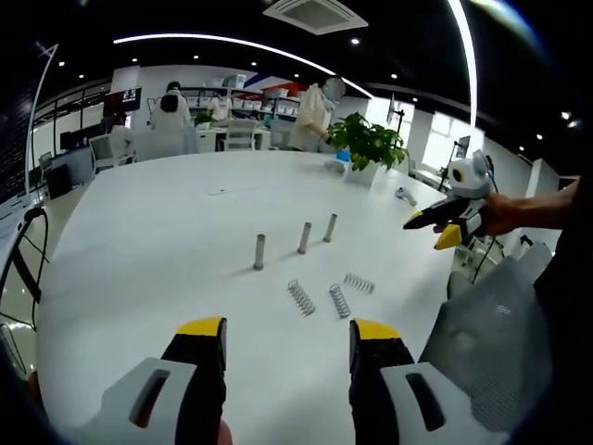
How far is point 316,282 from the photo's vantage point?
0.29 m

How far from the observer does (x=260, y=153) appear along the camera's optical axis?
1.11 m

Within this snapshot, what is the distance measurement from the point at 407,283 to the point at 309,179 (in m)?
0.57

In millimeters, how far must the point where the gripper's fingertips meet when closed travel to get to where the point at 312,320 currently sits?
129

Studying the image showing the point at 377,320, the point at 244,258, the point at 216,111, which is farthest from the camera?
the point at 216,111

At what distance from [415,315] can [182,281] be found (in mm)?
361

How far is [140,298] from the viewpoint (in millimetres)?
195

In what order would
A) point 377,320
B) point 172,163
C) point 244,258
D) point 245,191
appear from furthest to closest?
point 172,163 > point 245,191 > point 244,258 > point 377,320

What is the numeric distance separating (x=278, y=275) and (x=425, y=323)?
0.834ft

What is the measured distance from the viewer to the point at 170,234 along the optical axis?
1.064ft

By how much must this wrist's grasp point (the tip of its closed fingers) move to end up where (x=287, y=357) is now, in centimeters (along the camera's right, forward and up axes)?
(-0.8, 6.6, -7.9)

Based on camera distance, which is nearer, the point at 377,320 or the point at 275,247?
the point at 377,320

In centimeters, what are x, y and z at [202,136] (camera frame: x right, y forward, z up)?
(-131.4, 243.8, 138.5)

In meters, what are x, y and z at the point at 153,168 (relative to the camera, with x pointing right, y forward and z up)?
(-0.595, 0.659, 0.269)

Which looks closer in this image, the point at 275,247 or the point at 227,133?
the point at 275,247

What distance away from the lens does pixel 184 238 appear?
323 millimetres

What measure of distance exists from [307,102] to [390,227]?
144.4 cm

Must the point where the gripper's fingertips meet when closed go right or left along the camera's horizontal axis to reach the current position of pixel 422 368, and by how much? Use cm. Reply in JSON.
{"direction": "right", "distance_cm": 4.8}

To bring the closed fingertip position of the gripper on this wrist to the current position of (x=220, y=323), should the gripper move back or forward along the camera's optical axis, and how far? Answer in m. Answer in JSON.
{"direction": "back", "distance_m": 0.030}

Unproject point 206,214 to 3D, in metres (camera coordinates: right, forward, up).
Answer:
(-0.190, 0.406, 0.036)

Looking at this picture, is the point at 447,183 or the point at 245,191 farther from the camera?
the point at 447,183

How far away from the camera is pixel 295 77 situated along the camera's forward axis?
4.82m

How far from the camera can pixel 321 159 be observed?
1257 millimetres

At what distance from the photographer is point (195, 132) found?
1056mm

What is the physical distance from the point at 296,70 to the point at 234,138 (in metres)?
4.12

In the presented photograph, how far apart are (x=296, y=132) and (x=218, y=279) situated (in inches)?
63.54

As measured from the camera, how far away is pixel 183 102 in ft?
5.77
